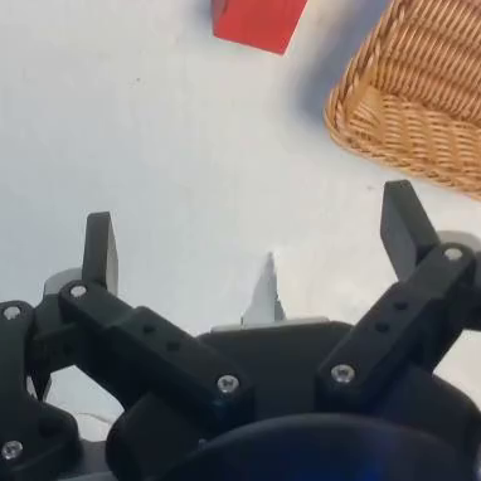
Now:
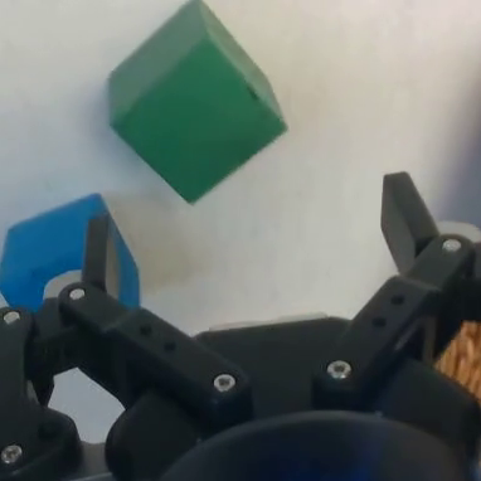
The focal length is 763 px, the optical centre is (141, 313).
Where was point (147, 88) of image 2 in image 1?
out of view
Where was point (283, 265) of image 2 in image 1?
out of view
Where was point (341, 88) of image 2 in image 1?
out of view
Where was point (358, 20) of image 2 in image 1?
out of view
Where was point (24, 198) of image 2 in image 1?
out of view
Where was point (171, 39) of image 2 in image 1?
out of view
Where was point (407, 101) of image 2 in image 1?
out of view
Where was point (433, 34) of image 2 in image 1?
out of view
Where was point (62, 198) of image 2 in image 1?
out of view
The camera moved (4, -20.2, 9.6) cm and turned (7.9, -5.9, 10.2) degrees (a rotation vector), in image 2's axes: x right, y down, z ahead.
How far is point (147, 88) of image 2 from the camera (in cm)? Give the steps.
Same point in image 1: out of view, so can't triangulate
Depth ≈ 28.6 cm
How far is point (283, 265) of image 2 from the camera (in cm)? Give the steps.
Same point in image 1: out of view, so can't triangulate
Depth ≈ 39.3 cm
